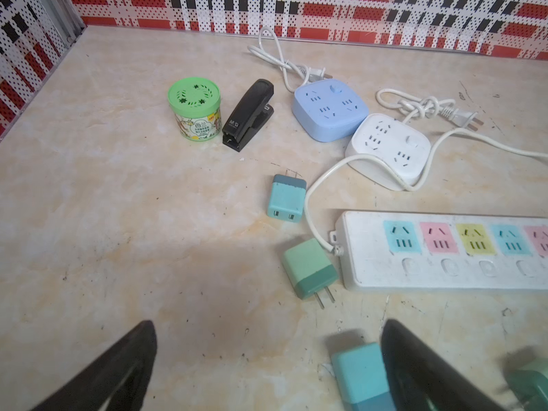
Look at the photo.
Q1. Work out how far the point at <47, 346> is from the camera's viewpoint. Tell me briefly.
A1. The distance between the lens and the point at <47, 346> is 20.1 centimeters.

Q2. Work out how far the point at <251, 282> is from the camera's viewpoint. Tell me briefly.
A2. The distance between the lens and the point at <251, 282> is 24.4 centimeters.

Q3. Work out how far the point at <250, 284> is from the camera's viewpoint. Tell me briefly.
A3. The distance between the lens and the point at <250, 284> is 24.3 centimeters.

Q4. Work out how far the point at <252, 273> is from the camera's viewpoint. Tell me briefly.
A4. The distance between the lens and the point at <252, 273> is 24.9 centimeters.

